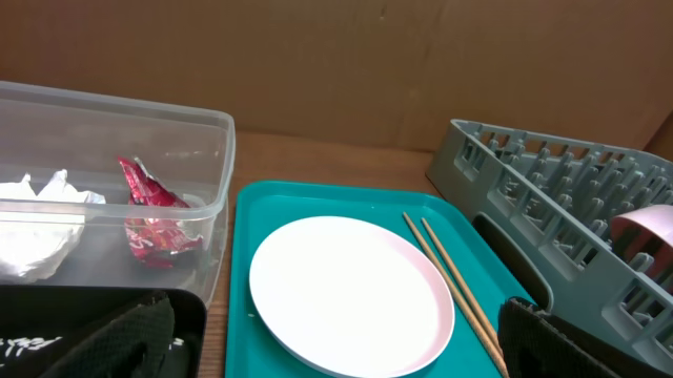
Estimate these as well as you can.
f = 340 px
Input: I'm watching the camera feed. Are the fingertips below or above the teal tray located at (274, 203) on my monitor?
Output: In the image, the fingertips are below the teal tray located at (274, 203).
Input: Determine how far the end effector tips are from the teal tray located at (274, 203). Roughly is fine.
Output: Close to 336 mm.
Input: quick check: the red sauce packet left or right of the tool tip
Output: Left!
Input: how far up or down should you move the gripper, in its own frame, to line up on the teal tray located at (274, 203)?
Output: Go 128 mm down.
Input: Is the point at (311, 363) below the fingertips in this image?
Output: Yes.
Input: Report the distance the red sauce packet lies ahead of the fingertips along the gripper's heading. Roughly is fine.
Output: 115 mm more.
